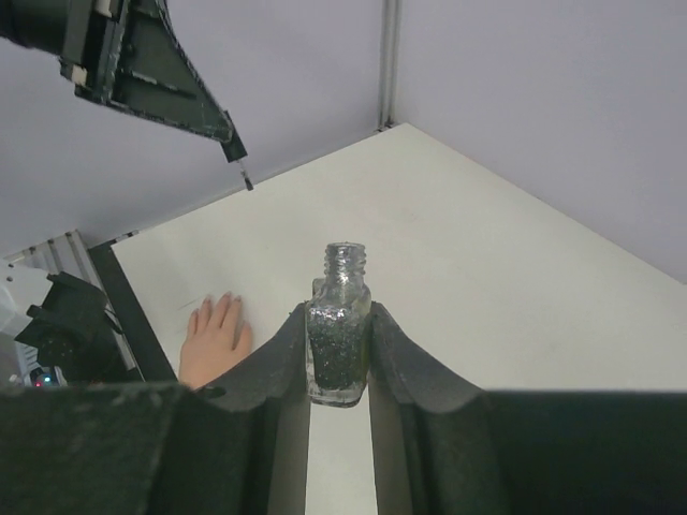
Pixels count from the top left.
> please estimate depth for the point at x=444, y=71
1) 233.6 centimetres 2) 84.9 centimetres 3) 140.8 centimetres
2
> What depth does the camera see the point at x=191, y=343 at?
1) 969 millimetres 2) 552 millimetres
2
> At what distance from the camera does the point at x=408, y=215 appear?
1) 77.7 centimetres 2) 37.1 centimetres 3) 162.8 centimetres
1
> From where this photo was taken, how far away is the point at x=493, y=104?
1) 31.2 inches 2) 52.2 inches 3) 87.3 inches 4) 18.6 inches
1
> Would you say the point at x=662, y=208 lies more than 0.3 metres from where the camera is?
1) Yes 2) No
1
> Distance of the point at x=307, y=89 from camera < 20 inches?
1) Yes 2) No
2
